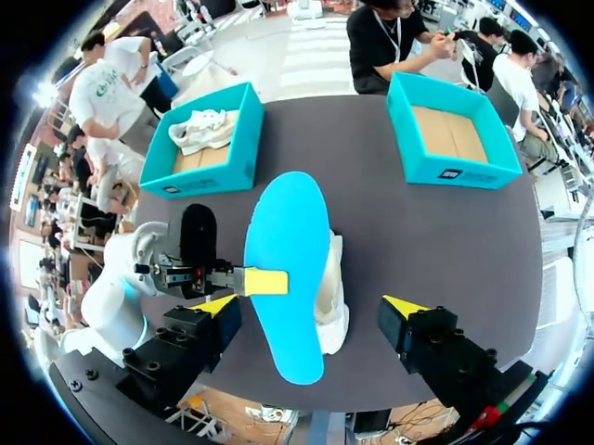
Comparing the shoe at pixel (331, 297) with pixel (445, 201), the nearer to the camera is the shoe at pixel (331, 297).
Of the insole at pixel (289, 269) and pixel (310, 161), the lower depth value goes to the insole at pixel (289, 269).
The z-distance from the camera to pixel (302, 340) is 7.2 inches.
